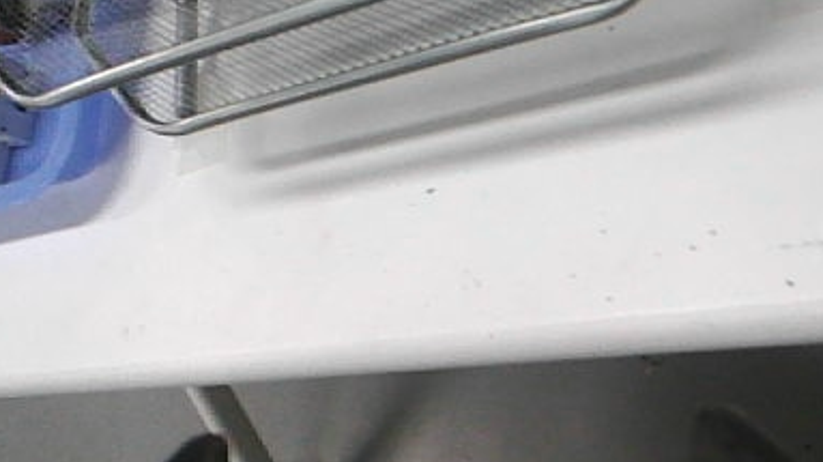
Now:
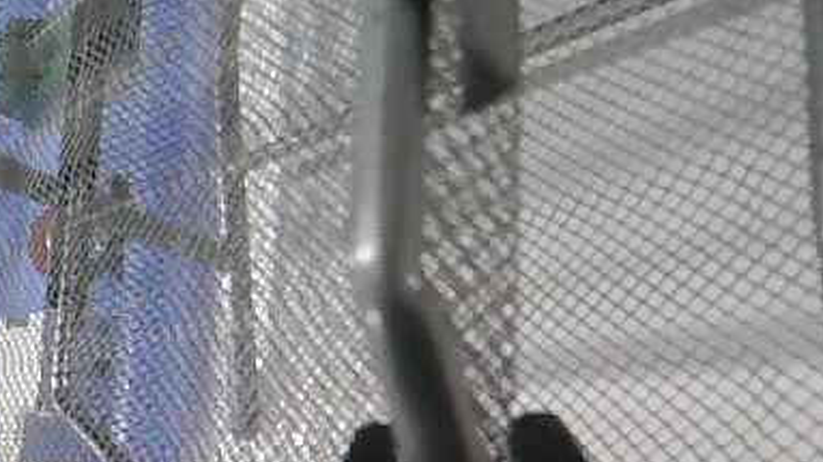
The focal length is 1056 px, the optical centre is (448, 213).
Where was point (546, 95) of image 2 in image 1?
out of view
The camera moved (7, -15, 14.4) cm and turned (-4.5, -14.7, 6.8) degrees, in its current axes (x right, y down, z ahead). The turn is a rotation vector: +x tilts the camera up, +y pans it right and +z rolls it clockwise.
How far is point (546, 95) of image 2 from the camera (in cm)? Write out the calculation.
In image 1: out of view, so can't triangulate
Estimated depth ~ 26.3 cm
